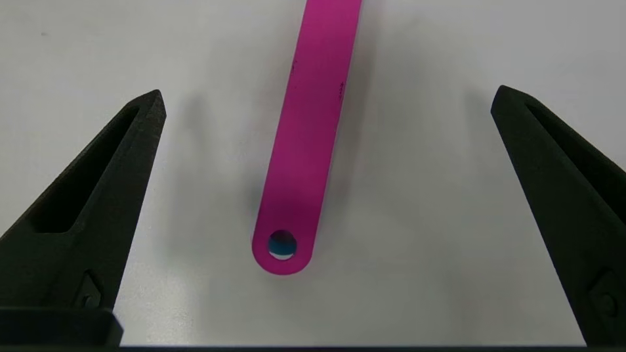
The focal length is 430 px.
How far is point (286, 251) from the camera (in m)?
0.140
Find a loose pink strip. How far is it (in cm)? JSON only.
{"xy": [312, 95], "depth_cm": 15.0}
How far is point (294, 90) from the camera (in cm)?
15.0
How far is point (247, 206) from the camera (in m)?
0.151
